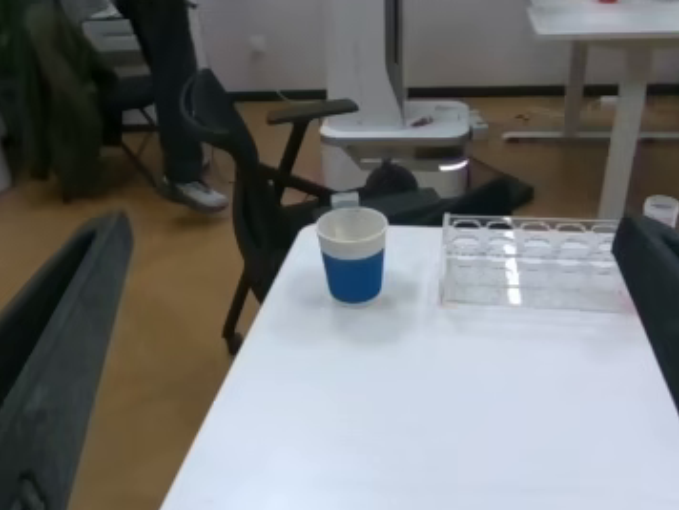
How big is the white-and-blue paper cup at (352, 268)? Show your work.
True size ~ 10.4 cm
Opposite edges: (352, 209), (352, 302)
Size in pixels = 302 - 209 = 93 px
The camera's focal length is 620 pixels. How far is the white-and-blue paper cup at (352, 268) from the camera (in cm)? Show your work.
Distance = focal length * true size / size in pixels = 620 * 10.4 / 93 = 69.3 cm
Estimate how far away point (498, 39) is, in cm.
332.6
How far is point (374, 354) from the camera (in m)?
0.620
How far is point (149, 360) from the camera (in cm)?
175.2
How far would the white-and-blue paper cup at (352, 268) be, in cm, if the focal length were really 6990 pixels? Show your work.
Distance = focal length * true size / size in pixels = 6990 * 10.4 / 93 = 781.7 cm
